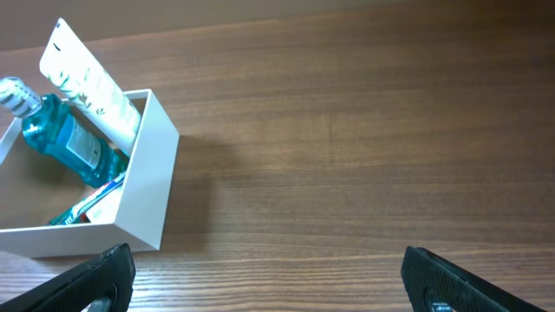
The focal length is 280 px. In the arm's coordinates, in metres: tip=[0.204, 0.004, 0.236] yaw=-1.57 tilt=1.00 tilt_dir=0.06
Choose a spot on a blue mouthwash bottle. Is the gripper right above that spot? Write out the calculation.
Blue mouthwash bottle: pixel (56, 135)
Spot straight below the gripper: (294, 311)
Offset right in the picture ≈ -0.268 m
Offset up in the picture ≈ 0.169 m
Picture right, in the arm's axes = (cos(yaw), sin(yaw)) = (cos(-1.57), sin(-1.57)) = (0.001, -1.000)
Picture up, in the arm's axes = (-sin(yaw), cos(yaw)) = (1.000, 0.001)
Move = offset right · picture right + offset up · picture up = -0.268 · (0.001, -1.000) + 0.169 · (1.000, 0.001) = (0.169, 0.268) m
Target = tip + move = (0.204, 0.004) + (0.169, 0.268) = (0.373, 0.272) m
Distance to move = √(0.169² + 0.268²) = 0.317 m
Lined up (within 0.02 m)? 0.317 ≥ 0.02, so no
